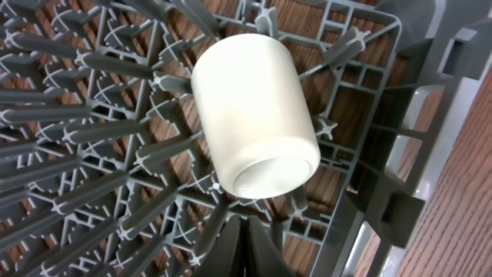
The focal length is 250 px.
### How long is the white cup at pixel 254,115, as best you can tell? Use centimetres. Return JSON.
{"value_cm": 9.7}

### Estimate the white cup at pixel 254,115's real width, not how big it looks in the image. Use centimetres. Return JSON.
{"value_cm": 6.1}

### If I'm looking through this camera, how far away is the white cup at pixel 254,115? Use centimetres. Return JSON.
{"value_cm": 12.5}

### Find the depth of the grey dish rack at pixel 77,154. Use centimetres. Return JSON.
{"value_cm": 24.8}

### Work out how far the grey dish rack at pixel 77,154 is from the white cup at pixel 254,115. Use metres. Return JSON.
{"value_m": 0.213}

